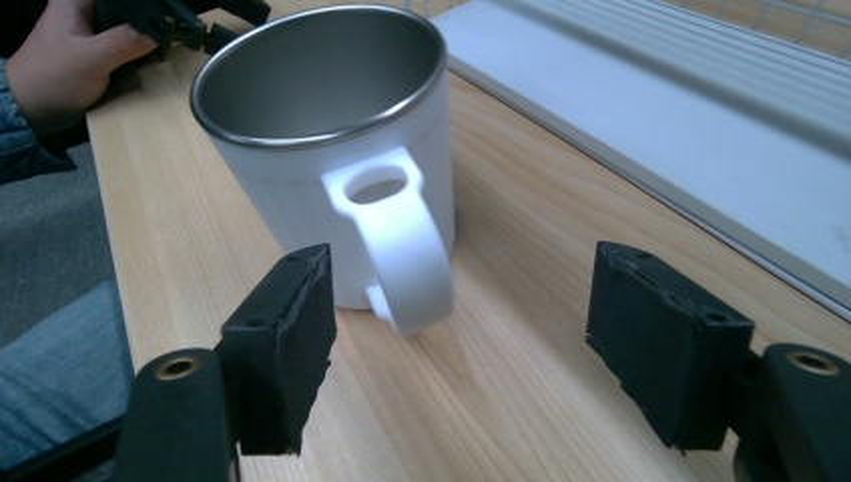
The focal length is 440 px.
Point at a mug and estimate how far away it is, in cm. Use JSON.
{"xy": [320, 93], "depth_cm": 18.5}
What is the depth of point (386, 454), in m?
0.162
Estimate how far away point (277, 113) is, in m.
0.177
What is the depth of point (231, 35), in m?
0.330
